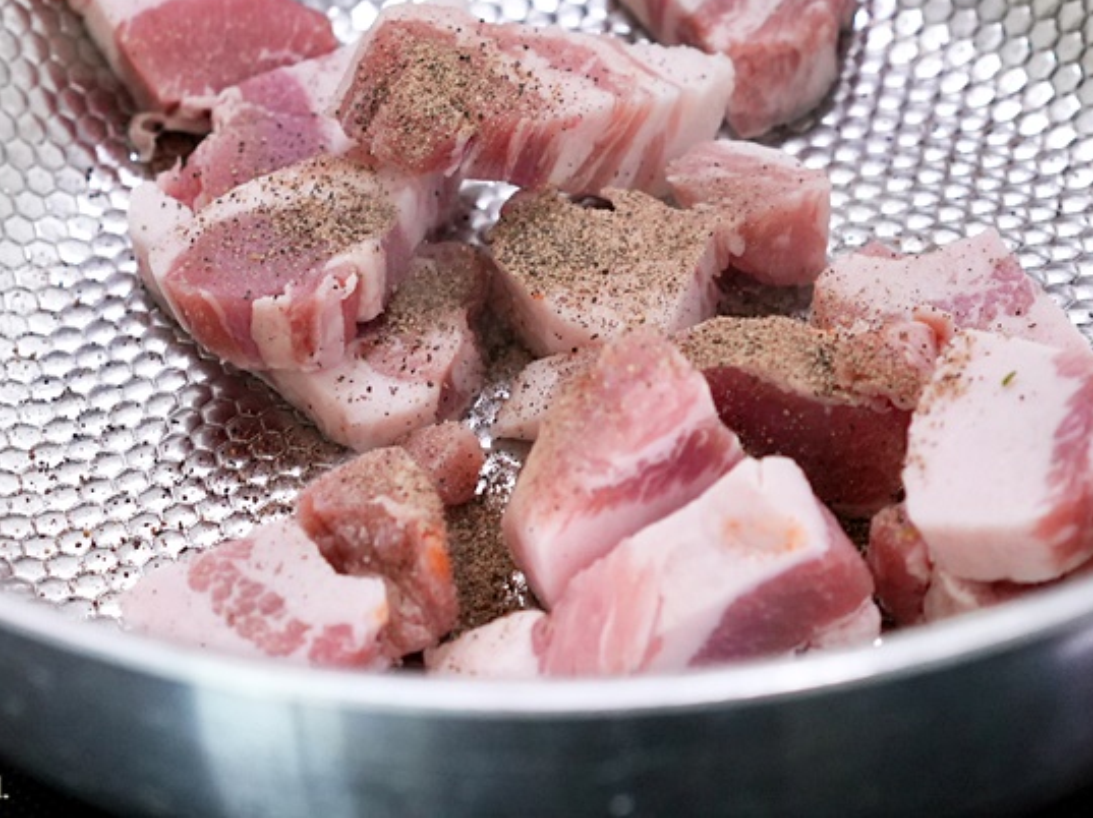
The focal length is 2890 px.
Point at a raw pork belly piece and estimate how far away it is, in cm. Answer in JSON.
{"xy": [526, 102], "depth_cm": 37.3}
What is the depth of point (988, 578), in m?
0.321
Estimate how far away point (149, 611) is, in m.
0.333
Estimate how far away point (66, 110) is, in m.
0.409
